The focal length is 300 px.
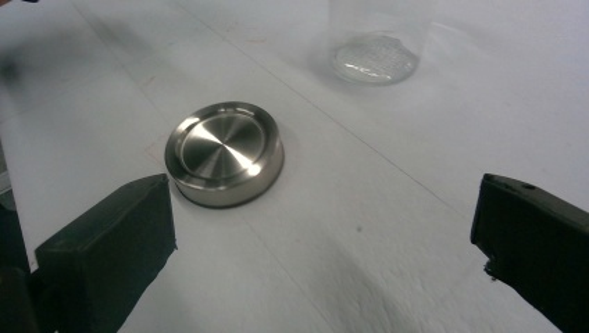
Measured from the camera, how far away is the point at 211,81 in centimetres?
25.4

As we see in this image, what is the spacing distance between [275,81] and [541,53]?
0.219 meters

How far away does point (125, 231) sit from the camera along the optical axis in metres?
0.065

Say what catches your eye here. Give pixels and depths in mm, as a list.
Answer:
- jar [375, 47]: 266 mm
- lid [225, 151]: 184 mm

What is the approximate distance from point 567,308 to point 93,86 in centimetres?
32.0

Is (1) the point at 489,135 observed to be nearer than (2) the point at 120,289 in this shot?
No

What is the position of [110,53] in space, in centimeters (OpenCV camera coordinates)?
(-17.8, -10.9, 29.0)

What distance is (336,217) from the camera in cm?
17.2

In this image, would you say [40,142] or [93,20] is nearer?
[40,142]

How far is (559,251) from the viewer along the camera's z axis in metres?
0.063

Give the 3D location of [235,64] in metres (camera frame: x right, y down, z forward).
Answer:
(-0.052, -0.090, 0.266)

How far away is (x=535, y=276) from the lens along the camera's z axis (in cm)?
6.9

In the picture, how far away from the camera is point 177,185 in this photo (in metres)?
0.183

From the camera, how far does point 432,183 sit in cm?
18.1

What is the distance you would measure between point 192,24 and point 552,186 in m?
0.331

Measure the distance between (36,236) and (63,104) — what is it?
124mm

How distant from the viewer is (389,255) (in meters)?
0.157

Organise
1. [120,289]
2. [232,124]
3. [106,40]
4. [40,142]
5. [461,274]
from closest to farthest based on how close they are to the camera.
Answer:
1. [120,289]
2. [461,274]
3. [232,124]
4. [40,142]
5. [106,40]
